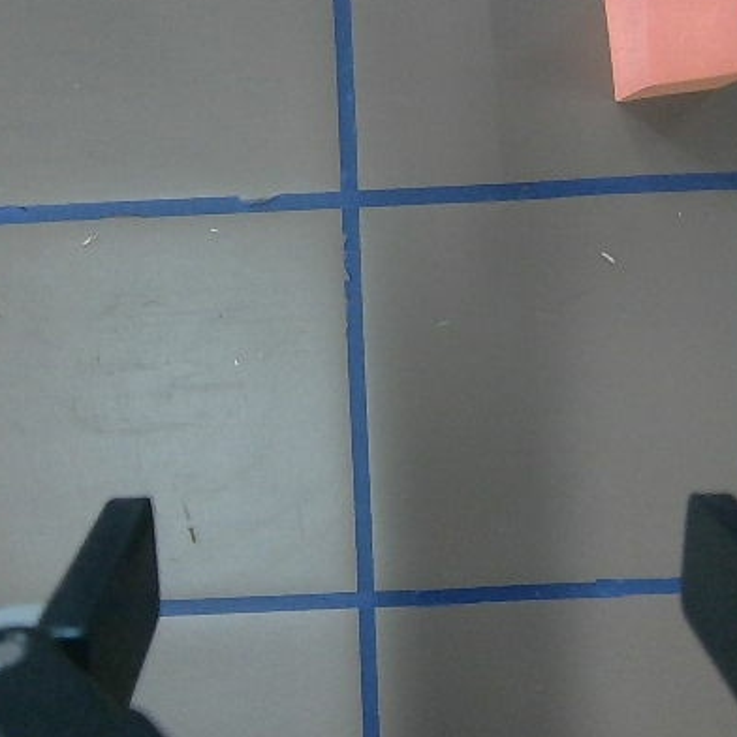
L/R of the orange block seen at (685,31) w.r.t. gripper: right
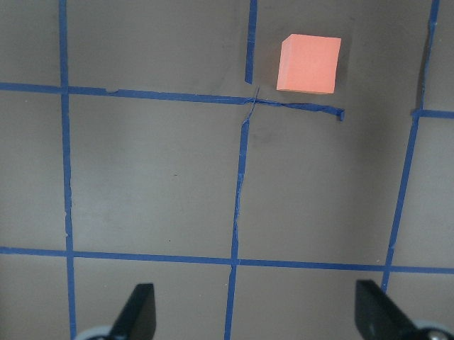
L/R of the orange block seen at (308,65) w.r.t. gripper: right
